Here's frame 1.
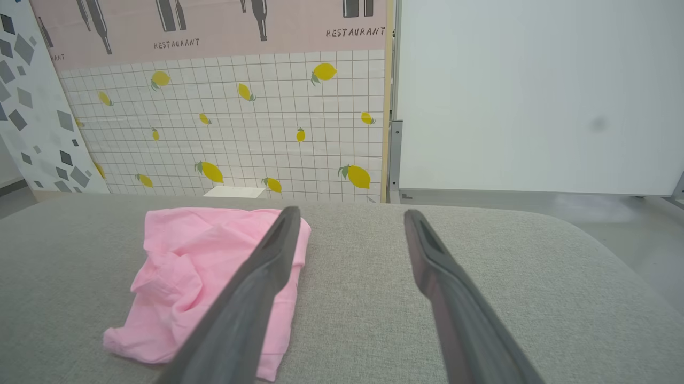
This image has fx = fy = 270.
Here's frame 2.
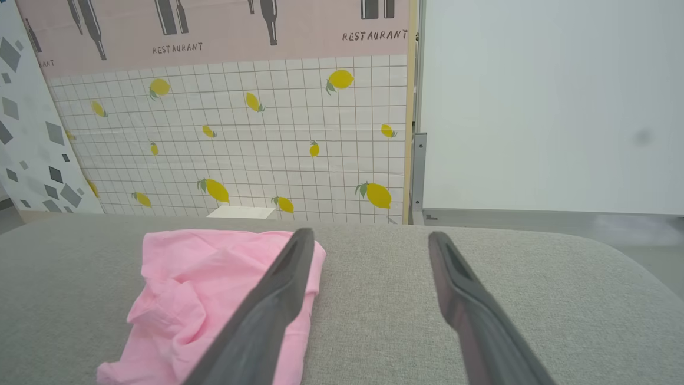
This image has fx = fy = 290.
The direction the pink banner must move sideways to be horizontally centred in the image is right.
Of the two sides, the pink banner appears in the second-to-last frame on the left.
